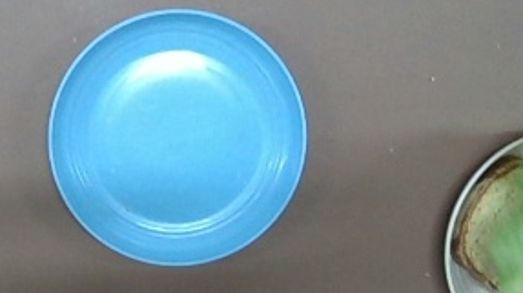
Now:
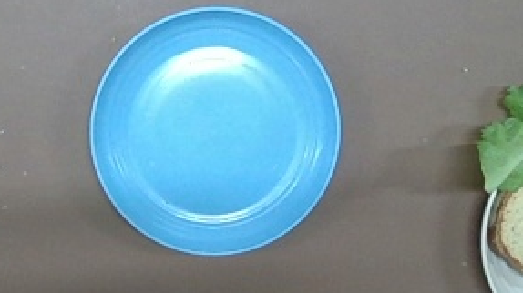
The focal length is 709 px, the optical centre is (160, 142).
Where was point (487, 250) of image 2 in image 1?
[451, 262]
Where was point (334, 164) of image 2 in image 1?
[299, 174]
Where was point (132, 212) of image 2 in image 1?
[91, 220]
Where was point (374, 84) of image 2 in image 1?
[341, 92]
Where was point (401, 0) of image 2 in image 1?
[370, 7]
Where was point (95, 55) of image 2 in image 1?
[55, 56]
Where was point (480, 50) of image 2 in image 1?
[447, 59]
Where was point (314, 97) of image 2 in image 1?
[280, 104]
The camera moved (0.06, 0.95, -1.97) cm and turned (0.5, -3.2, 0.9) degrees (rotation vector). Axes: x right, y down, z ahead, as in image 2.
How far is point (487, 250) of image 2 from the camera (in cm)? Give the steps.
In image 1: (451, 262)
Lens distortion: small
Without the rotation = (451, 262) rotated by (-0.5, 3.2, -0.9) degrees = (501, 266)
Parallax in y = 266 - 250 = 16 px
Pixels from centre = 266 - 142 = 124 px
Depth = (focal length * move down - pixels from centre * move ahead) / parallax = (709 * 0.95 - 124 * (-1.97)) / 16 = (673.55 - (-244.28)) / 16 = 917.83 / 16 = 57.4 cm
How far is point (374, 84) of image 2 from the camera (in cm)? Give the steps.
In image 1: (341, 92)
Lens distortion: small
Without the rotation = (341, 92) rotated by (-0.5, 3.2, -0.9) degrees = (383, 94)
Parallax in y = 94 - 84 = 10 px
Pixels from centre = 94 - 142 = -48 px
Depth = (focal length * move down - pixels from centre * move ahead) / parallax = (709 * 0.95 - (-48) * (-1.97)) / 10 = (673.55 - 94.56) / 10 = 578.99 / 10 = 57.9 cm
